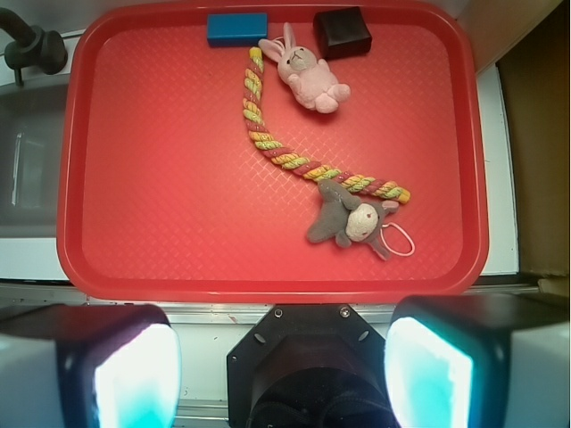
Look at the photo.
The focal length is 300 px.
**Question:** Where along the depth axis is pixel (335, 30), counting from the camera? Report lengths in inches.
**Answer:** 11.1 inches.

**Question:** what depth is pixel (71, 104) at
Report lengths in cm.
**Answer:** 28.9 centimeters.

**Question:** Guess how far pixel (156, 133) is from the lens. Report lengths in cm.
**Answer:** 29.6 centimeters.

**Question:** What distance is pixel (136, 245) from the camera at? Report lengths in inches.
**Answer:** 11.4 inches.

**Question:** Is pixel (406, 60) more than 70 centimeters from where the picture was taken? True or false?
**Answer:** False.

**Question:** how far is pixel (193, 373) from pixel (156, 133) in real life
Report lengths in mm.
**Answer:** 241 millimeters.

